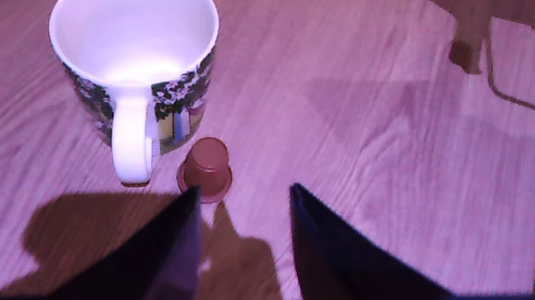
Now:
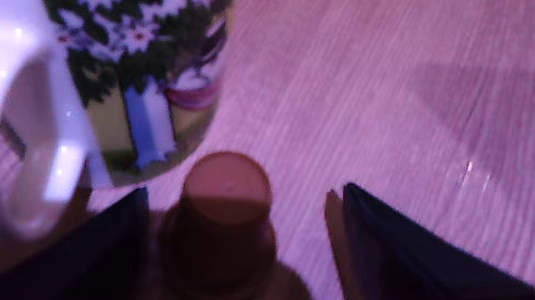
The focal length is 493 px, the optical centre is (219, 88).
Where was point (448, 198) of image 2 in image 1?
[316, 151]
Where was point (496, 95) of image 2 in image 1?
[349, 95]
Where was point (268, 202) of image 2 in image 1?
[227, 160]
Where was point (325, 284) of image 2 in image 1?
[255, 192]
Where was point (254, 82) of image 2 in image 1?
[221, 93]
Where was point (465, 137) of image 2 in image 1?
[329, 119]
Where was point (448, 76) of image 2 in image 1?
[325, 86]
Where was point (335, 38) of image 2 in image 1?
[265, 64]
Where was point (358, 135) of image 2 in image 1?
[275, 121]
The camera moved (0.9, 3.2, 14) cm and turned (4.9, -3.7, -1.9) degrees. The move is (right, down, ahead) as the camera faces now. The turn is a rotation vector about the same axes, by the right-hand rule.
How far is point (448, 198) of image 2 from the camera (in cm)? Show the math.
In image 1: (316, 151)
Lens distortion: small
Without the rotation = (316, 151) rotated by (-4.9, 3.7, 1.9) degrees = (348, 200)
Shift in x = 348 - 448 = -100 px
Pixels from centre = 348 - 219 = 129 px
Depth = (focal length * move right - pixels from centre * move ahead) / shift = (493 * 0.9 - 129 * 14) / (-100) = (443.7 - 1806) / (-100) = -1362.3 / (-100) = 13.6 cm
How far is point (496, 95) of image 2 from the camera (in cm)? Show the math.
In image 1: (349, 95)
Lens distortion: small
Without the rotation = (349, 95) rotated by (-4.9, 3.7, 1.9) degrees = (383, 143)
Shift in x = 383 - 496 = -113 px
Pixels from centre = 383 - 219 = 164 px
Depth = (focal length * move right - pixels from centre * move ahead) / shift = (493 * 0.9 - 164 * 14) / (-113) = (443.7 - 2296) / (-113) = -1852.3 / (-113) = 16.4 cm
